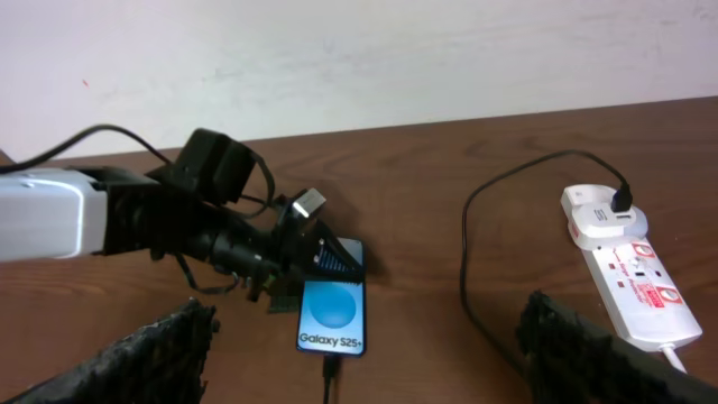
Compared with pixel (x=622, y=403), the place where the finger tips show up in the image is higher.
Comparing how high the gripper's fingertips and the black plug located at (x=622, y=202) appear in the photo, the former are lower.
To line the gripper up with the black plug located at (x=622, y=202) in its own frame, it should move 28.2 cm right and 9.0 cm down.
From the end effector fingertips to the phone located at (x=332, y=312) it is 32.5 cm.
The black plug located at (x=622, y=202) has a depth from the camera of 38.4 cm.
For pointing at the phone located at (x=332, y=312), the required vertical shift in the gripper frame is down.
